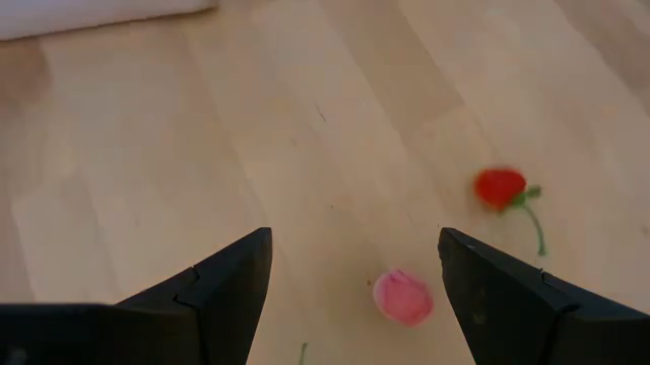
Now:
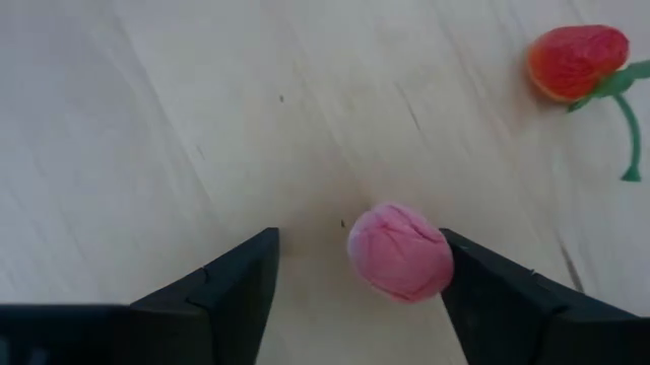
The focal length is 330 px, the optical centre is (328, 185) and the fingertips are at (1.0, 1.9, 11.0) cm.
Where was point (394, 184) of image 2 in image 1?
[398, 255]
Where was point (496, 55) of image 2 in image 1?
[456, 184]
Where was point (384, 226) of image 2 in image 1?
[393, 280]
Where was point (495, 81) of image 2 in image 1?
[457, 198]
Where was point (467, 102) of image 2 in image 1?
[441, 210]
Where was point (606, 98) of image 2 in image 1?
[519, 206]
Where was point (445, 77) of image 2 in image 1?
[427, 196]
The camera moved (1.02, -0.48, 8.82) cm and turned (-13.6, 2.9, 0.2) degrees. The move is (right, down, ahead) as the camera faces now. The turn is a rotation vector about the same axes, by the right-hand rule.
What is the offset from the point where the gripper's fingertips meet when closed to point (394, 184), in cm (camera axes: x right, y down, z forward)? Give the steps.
Same point in image 1: (398, 255)
Lens distortion: small, but there's too little parallax to triangulate reliably
Depth by eye ~ 11.4 cm
Right of the camera = (x - centre x) * depth / focal length = (394 - 328) * 11.4 / 330 = 2.3 cm
Down from the camera = (y - centre y) * depth / focal length = (184 - 185) * 11.4 / 330 = 0.0 cm
From the fingertips = (right, down, depth) - fingertips = (2.3, 0.0, 11.4) - (1.0, 1.9, 11.0) = (1.3, -1.9, 0.4) cm
Would closing now pinch that exact spot? maybe
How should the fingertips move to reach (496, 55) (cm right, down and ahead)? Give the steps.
Same point in image 1: (456, 184)
Lens distortion: small
Without the rotation = (456, 184) rotated by (13.6, -2.9, -0.2) degrees = (440, 104)
Disparity in x = 440 - 496 = -56 px
Pixels from centre = 440 - 328 = 112 px
Depth = (focal length * move right - pixels from centre * move ahead) / disparity = (330 * 1.02 - 112 * 8.82) / (-56) = (336.6 - 987.84) / (-56) = -651.24 / (-56) = 11.6 cm
Right of the camera ~ 6.0 cm
Down from the camera ~ -4.7 cm
From the fingertips = (right, down, depth) - fingertips = (6.0, -4.7, 11.6) - (1.0, 1.9, 11.0) = (5.0, -6.6, 0.6) cm
Would closing now pinch that exact spot? no
